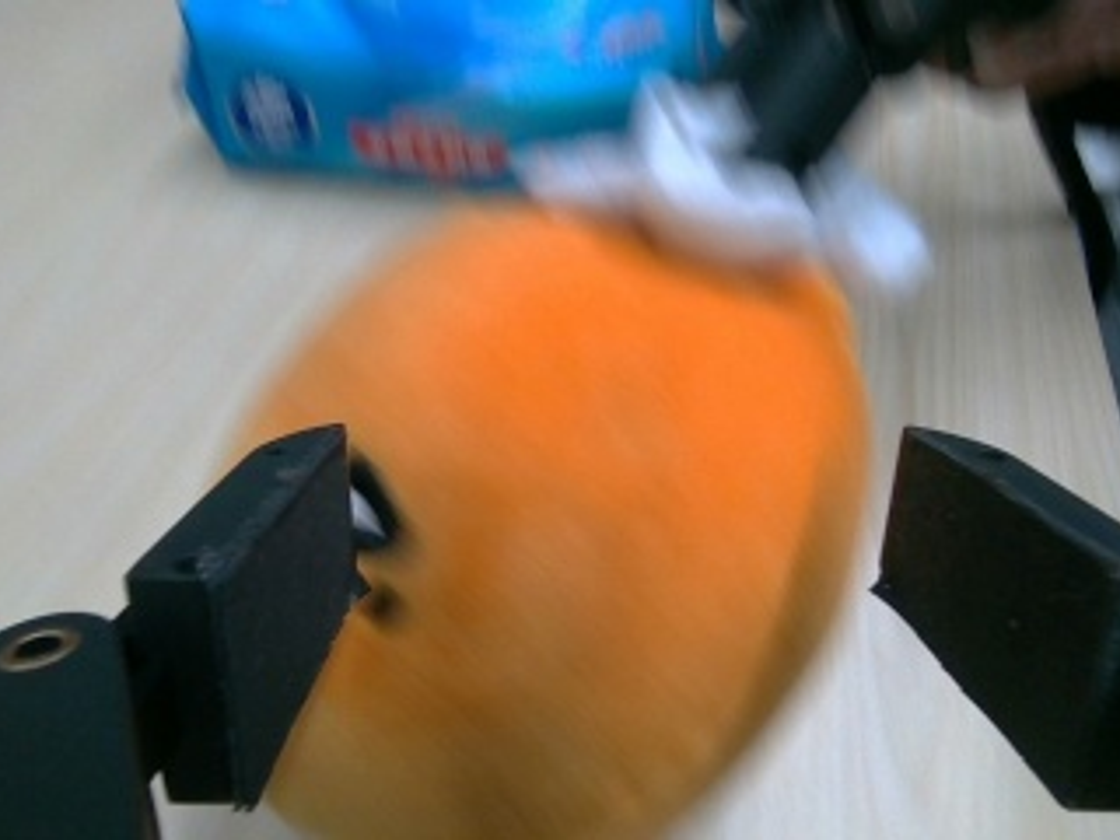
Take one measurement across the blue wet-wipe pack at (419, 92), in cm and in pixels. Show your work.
Actual span ≈ 17.1 cm
Edge pixels: (187, 92), (631, 92)
Span in the image = 631 - 187 = 444 px
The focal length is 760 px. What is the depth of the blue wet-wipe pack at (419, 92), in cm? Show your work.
Depth = focal length · actual span / span in the image = 760 · 17.1 / 444 = 29.3 cm
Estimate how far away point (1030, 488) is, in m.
0.077
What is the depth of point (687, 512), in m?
0.116
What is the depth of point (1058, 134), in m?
0.319
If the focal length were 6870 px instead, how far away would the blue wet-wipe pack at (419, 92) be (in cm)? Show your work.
Depth = focal length · actual span / span in the image = 6870 · 17.1 / 444 = 264.6 cm
